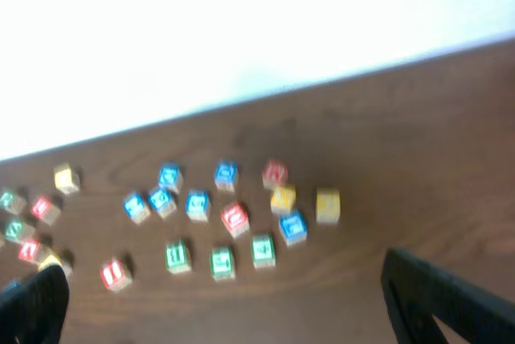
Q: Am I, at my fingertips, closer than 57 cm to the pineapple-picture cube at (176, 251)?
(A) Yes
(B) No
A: (A) Yes
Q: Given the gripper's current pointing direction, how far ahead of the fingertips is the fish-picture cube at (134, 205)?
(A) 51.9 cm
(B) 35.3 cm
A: (B) 35.3 cm
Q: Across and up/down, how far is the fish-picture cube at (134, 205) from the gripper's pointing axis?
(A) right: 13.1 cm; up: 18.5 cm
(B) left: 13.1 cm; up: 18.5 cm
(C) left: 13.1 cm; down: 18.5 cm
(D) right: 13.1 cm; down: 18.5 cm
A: (C) left: 13.1 cm; down: 18.5 cm
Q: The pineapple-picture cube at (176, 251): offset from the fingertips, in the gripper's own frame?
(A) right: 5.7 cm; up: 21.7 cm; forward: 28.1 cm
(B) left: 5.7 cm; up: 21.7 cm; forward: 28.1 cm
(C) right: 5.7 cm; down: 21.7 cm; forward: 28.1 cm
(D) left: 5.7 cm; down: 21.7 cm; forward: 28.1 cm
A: (D) left: 5.7 cm; down: 21.7 cm; forward: 28.1 cm
